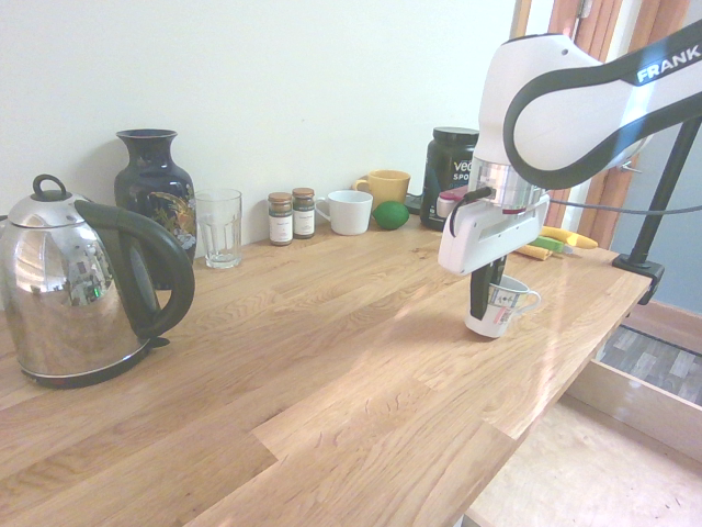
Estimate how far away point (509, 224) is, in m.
0.55
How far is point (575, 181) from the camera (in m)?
0.37
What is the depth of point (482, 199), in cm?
50.5
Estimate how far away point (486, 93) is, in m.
0.48
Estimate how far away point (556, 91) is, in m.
0.35
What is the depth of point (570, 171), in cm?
36.2
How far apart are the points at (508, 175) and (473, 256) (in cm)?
10.1
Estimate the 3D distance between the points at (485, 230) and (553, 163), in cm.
15.4
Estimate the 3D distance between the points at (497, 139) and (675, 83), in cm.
19.0
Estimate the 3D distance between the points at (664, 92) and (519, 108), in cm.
10.3
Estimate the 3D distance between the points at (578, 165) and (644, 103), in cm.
6.0
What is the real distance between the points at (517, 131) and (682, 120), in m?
0.12
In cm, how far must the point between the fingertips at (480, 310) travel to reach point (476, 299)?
2.5
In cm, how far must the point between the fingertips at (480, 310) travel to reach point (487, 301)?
2.6
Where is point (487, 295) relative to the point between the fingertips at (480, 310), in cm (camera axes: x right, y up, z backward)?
0.1, 2.3, 2.7
